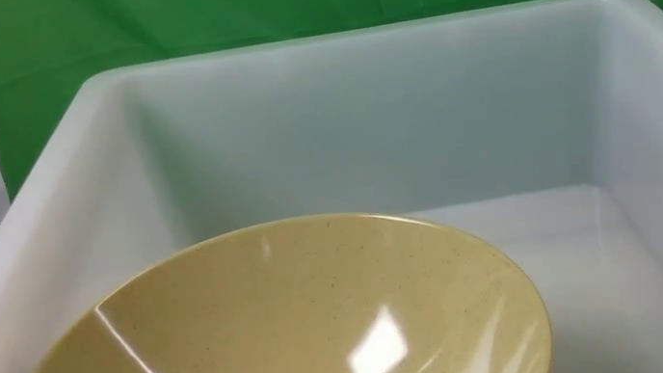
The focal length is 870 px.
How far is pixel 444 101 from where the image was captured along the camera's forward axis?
0.652m

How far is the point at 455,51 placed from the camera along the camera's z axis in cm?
63.6

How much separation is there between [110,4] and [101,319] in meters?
0.352

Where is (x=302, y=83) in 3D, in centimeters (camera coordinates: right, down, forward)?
(-2.1, -7.5, 64.7)

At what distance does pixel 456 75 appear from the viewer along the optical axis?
25.34 inches

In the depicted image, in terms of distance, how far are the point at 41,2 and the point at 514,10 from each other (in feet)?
1.194

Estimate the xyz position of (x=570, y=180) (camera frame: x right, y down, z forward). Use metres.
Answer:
(0.190, -0.005, 0.679)

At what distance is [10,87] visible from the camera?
2.446 ft

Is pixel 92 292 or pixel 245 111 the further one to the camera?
pixel 245 111

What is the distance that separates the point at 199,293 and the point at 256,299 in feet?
0.095

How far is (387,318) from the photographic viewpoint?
44.3cm

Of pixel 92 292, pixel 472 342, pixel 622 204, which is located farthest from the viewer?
pixel 622 204

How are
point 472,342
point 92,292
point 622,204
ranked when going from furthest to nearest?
point 622,204 > point 92,292 > point 472,342

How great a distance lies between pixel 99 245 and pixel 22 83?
26.7cm

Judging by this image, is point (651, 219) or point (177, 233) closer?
point (651, 219)

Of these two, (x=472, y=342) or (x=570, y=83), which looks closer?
(x=472, y=342)

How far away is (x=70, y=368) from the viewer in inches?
15.78

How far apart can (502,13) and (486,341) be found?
31.3cm

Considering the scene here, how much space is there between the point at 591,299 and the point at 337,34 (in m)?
0.267

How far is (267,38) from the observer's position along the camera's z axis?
0.710 meters

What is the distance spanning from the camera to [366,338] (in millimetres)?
446

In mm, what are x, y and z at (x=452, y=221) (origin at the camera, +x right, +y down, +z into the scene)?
(93, 27, 668)

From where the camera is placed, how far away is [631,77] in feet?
1.920
